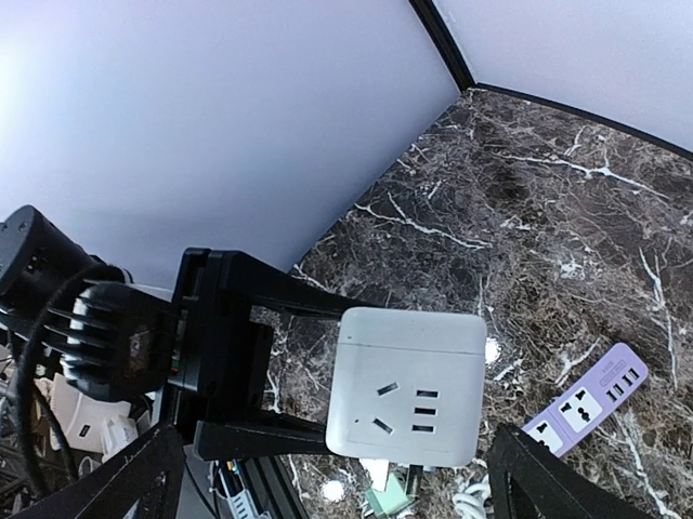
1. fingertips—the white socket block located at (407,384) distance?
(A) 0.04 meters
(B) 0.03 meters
(A) 0.04 meters
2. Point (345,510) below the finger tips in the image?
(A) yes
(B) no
(A) yes
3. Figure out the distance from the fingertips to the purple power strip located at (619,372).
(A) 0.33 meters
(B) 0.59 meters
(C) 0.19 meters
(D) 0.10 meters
(A) 0.33 meters
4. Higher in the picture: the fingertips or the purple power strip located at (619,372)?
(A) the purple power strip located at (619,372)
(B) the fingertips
(A) the purple power strip located at (619,372)
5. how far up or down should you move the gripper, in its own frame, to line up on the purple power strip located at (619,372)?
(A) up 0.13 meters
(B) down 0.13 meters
(B) down 0.13 meters
